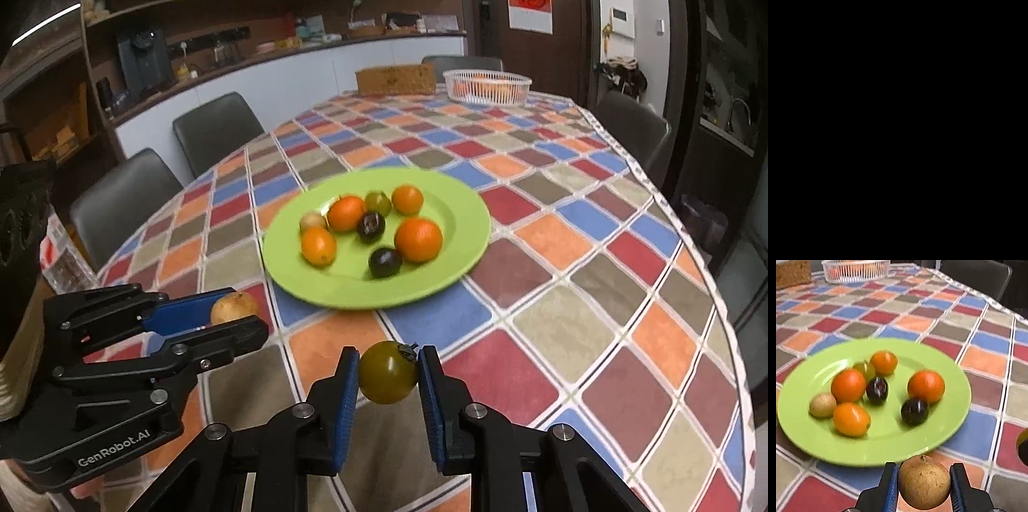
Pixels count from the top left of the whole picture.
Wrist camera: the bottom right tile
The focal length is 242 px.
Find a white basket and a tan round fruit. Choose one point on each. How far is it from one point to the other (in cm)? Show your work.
White basket: at (856, 267), depth ≈ 68.7 cm
Tan round fruit: at (925, 483), depth ≈ 10.6 cm
Difference across the image ≈ 55.3 cm
Depth difference = 68.7 − 10.6 = 58.1 cm
Straight-line distance = √(difference across the image² + depth difference²) = √(55.3² + 58.1²) = 80.2 cm
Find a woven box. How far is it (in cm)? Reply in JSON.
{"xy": [779, 275], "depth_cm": 66.7}
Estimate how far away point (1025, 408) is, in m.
0.283
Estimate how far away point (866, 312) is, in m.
0.486
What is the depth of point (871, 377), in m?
0.278
